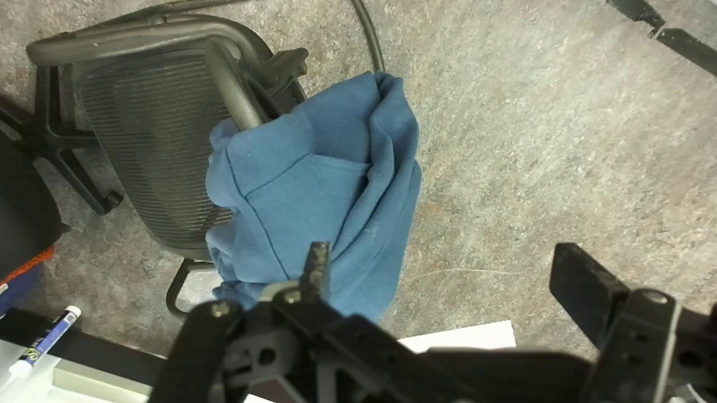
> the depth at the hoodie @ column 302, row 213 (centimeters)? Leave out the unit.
34.3
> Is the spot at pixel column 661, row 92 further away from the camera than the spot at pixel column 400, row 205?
yes
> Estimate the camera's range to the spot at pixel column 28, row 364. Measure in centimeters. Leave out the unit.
162.6
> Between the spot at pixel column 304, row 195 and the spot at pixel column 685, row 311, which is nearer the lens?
spot at pixel column 685, row 311
